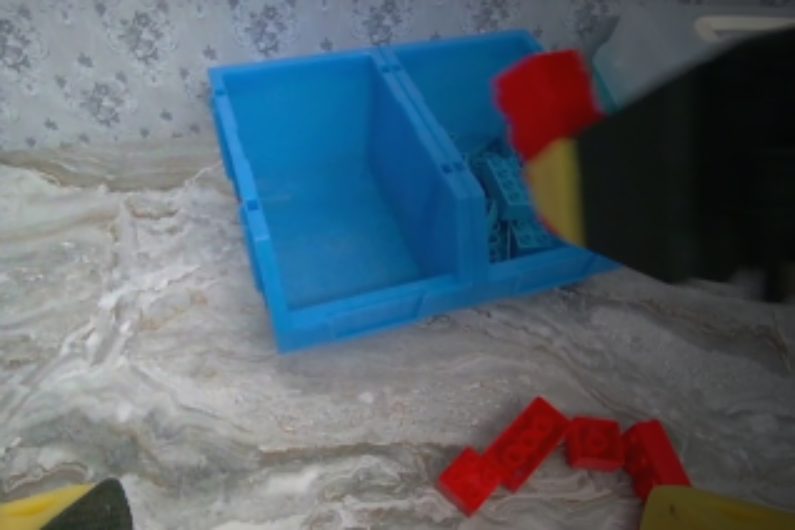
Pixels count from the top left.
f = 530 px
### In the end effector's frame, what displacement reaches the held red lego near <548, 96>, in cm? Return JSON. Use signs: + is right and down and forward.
{"right_cm": 5.9, "down_cm": -6.3, "forward_cm": 13.4}

